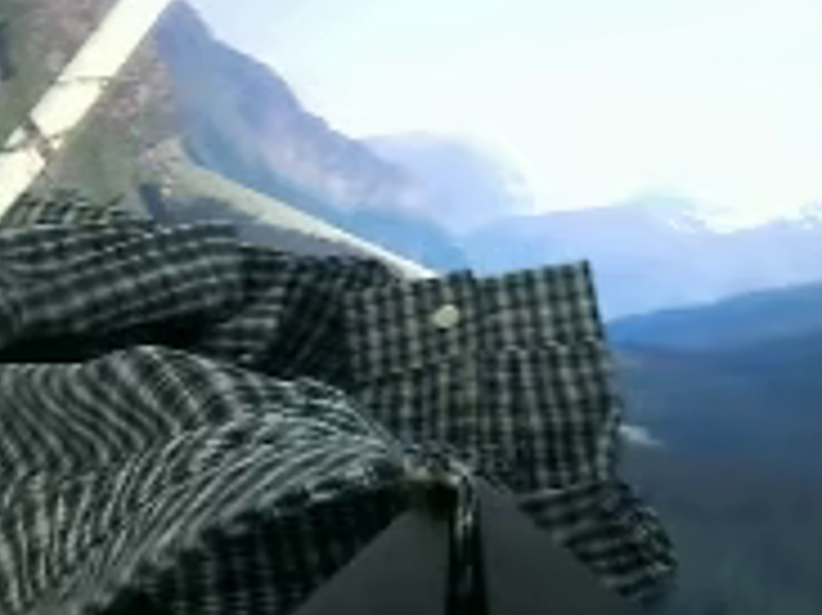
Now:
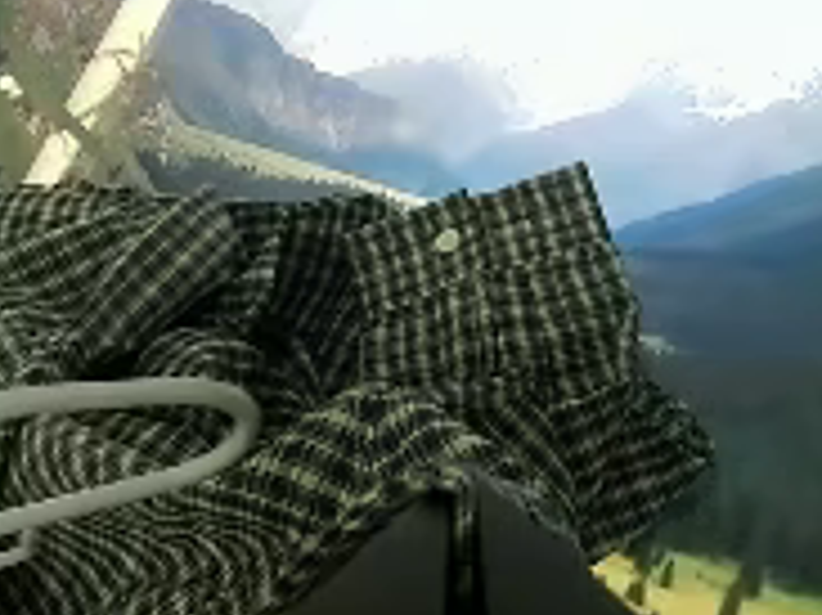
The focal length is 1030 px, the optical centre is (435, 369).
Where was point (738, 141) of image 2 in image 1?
[735, 251]
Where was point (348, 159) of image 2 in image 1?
[354, 221]
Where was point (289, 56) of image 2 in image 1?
[305, 111]
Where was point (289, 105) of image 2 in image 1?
[300, 160]
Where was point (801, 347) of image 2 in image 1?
[782, 456]
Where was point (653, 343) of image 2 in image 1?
[635, 434]
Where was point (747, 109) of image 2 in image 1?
[745, 223]
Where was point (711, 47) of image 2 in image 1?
[716, 159]
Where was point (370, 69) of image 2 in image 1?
[384, 136]
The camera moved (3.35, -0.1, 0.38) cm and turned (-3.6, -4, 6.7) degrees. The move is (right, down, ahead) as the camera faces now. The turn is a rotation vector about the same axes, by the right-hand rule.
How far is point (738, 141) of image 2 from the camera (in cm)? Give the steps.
Same point in image 1: (735, 251)
Lens distortion: small
Corrected for the turn = (735, 251) rotated by (3.6, 4, -6.7) degrees = (798, 142)
Parallax in x = 798 - 738 = 60 px
Pixels from centre = 798 - 435 = 363 px
Depth = (focal length * move right - pixels from centre * move ahead) / parallax = (1030 * 3.35 - 363 * 0.38) / 60 = (3450.5 - 137.94) / 60 = 3312.56 / 60 = 55.2 cm
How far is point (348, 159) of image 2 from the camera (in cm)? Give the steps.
Same point in image 1: (354, 221)
Lens distortion: small
Corrected for the turn = (354, 221) rotated by (3.6, 4, -6.7) degrees = (405, 161)
Parallax in x = 405 - 348 = 57 px
Pixels from centre = 405 - 435 = -30 px
Depth = (focal length * move right - pixels from centre * move ahead) / parallax = (1030 * 3.35 - (-30) * 0.38) / 57 = (3450.5 - (-11.4)) / 57 = 3461.9 / 57 = 60.7 cm
